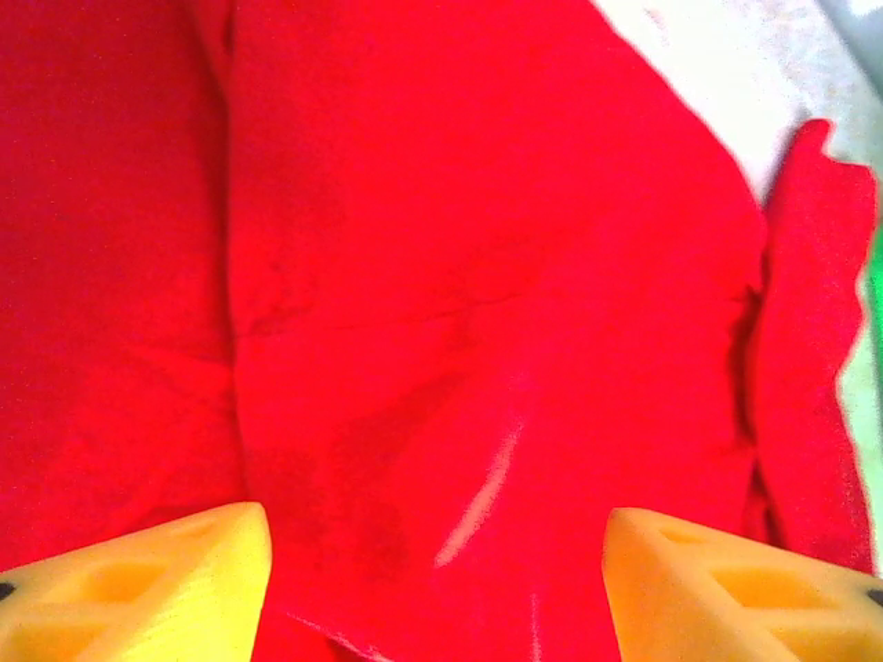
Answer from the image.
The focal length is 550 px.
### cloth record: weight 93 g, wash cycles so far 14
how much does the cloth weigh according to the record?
93 g

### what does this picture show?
a close-up of bright red cloth lying on a pale surface, with two yellow-orange gripper fingers at the bottom edge.

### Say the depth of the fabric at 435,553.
approximately 0.175 meters

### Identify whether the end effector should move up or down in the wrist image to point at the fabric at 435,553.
down

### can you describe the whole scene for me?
a red cloth with folds and creases fills most of the view, seen from close above. two yellow-orange gripper fingers with cutouts poke in from the bottom corners. a whitish surface shows at the upper right, with a bit of green at the right edge.

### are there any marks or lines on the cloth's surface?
yes, a thin crease line runs across the middle, and there's a pale streak below it.

